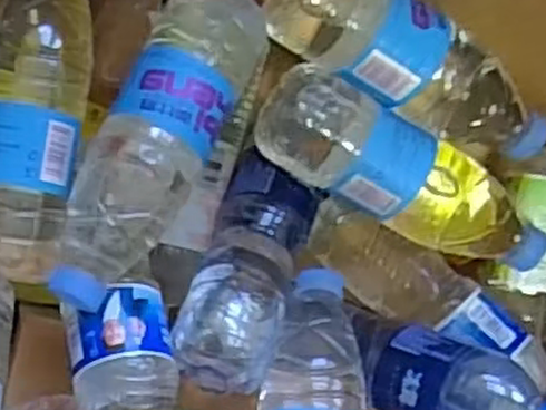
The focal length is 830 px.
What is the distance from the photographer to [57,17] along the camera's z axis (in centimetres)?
50.4

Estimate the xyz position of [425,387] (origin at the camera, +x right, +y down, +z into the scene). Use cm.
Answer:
(9.3, 11.3, 52.5)

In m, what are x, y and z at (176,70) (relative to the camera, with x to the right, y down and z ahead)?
(-0.056, -0.076, 0.487)

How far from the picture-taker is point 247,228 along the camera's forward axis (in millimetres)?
556

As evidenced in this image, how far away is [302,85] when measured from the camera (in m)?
0.537

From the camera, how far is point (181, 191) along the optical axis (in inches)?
19.12

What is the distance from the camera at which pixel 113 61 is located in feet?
1.735

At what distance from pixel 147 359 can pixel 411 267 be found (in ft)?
0.665

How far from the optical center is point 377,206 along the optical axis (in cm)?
54.5

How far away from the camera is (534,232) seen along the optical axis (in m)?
0.597

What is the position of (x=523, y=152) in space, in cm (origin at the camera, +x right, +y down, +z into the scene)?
(16.5, -3.3, 60.3)

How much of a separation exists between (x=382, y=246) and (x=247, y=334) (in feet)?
0.437

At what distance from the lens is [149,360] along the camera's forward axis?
474 millimetres

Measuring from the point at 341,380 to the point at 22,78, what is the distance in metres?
0.263

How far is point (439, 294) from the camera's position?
1.920ft
